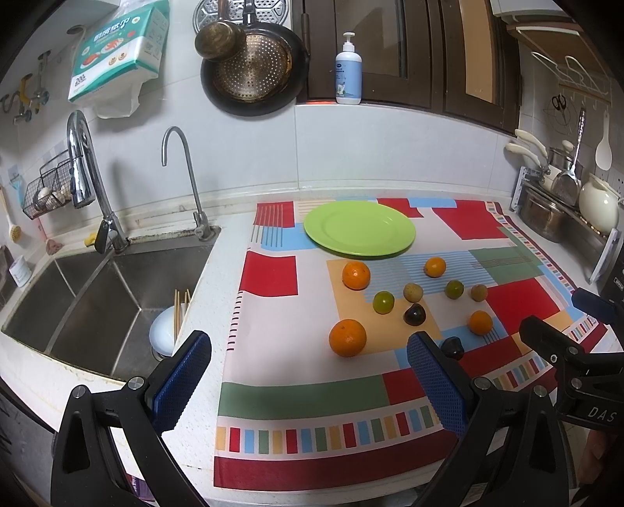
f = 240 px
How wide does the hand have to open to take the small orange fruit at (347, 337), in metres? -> Maybe 0.041 metres.
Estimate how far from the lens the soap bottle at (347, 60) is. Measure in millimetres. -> About 372 millimetres.
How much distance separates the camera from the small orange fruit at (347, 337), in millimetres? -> 238 millimetres.
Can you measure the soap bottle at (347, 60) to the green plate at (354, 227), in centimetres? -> I'd say 38.0 centimetres.
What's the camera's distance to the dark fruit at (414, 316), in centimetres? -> Roughly 26.8 centimetres.
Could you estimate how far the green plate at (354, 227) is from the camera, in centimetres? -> Around 47.0 centimetres.
